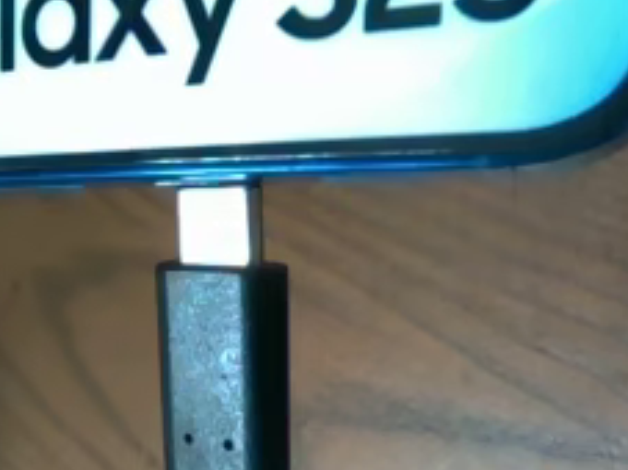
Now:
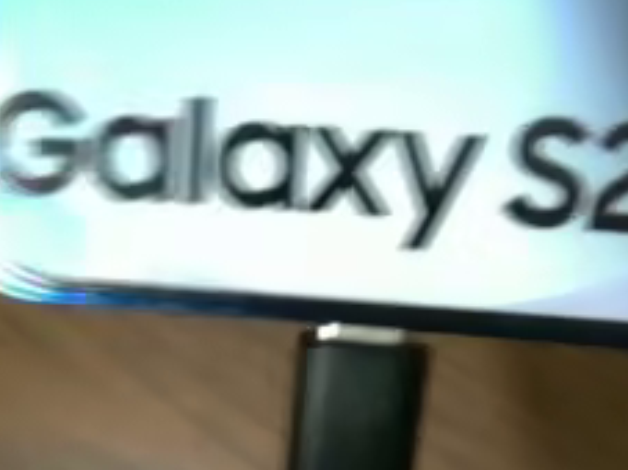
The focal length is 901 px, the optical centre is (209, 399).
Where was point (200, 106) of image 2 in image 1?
moved
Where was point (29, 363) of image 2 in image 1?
[301, 314]
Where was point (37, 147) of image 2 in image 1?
moved
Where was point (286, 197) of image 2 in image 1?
moved
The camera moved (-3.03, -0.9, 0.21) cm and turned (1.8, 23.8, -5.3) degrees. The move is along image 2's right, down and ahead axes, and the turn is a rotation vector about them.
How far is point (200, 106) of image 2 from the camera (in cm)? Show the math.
In image 1: it moved, so can't triangulate
Depth ≈ 6.9 cm
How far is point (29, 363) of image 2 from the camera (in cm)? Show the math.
In image 1: (301, 314)
Lens distortion: small
Without the rotation = (301, 314) rotated by (-1.8, -23.8, 5.3) degrees = (-76, 331)
Parallax in x = -76 - 29 = -105 px
Pixels from centre = -76 - 209 = -285 px
Depth = (focal length × move right - pixels from centre × move ahead) / parallax = (901 × (-3.03) - (-285) × 0.21) / (-105) = (-2730.03 - (-59.85)) / (-105) = -2670.18 / (-105) = 25.4 cm
